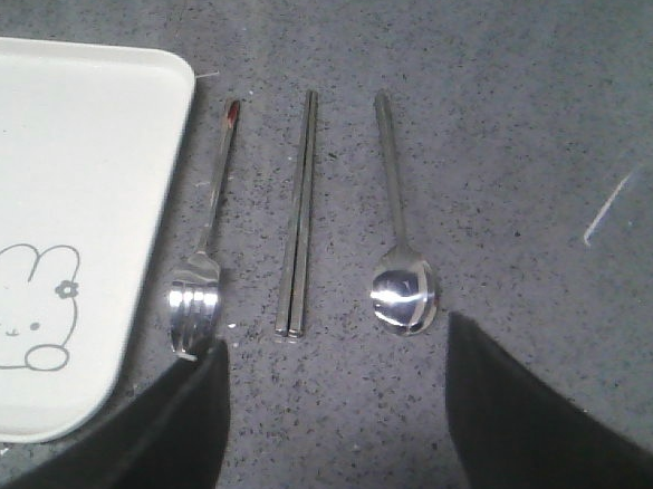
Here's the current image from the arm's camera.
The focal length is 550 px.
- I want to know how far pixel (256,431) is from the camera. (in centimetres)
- That's 26.2 centimetres.
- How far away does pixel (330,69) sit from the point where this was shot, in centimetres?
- The depth is 40.4 centimetres.
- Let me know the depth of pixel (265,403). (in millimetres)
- The camera is 269 millimetres from pixel (265,403).
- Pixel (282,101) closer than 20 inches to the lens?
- yep
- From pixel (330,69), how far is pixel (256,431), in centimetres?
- Estimated: 26.2 centimetres.
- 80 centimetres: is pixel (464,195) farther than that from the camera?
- nope
